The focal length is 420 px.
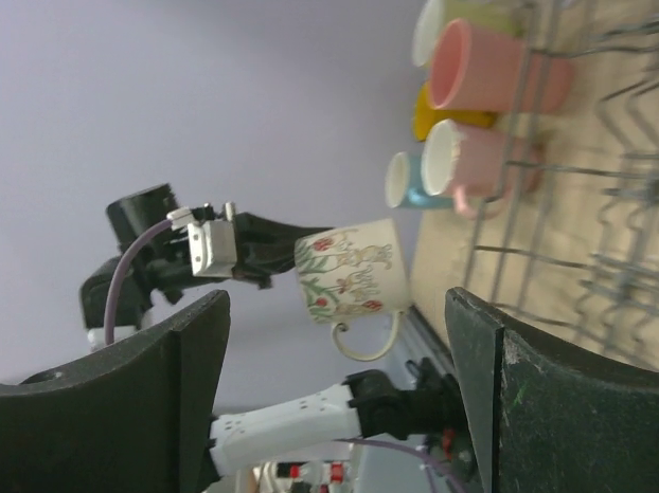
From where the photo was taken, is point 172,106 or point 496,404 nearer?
point 496,404

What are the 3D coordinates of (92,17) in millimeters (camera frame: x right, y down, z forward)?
(-362, -350, 640)

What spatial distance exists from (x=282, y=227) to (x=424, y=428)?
35.2cm

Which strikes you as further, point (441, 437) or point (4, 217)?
point (4, 217)

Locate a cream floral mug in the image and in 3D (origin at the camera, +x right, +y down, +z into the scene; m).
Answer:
(354, 272), at (0.025, 0.026, 0.424)

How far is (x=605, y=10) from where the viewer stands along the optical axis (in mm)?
384

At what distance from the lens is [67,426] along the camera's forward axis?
0.062 metres

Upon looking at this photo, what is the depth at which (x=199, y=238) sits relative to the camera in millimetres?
369

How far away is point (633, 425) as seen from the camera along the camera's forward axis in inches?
2.04

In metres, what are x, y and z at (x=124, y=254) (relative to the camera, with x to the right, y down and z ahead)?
(-0.217, 0.008, 0.443)

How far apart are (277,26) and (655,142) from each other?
1.875 feet

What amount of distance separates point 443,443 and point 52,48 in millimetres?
835

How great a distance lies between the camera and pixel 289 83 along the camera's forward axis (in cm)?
71.2

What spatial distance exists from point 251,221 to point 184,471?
0.339m

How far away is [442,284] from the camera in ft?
2.215

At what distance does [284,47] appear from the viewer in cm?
69.4

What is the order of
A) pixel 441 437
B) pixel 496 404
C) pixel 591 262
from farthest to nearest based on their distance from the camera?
pixel 441 437 → pixel 591 262 → pixel 496 404

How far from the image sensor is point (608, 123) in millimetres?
370
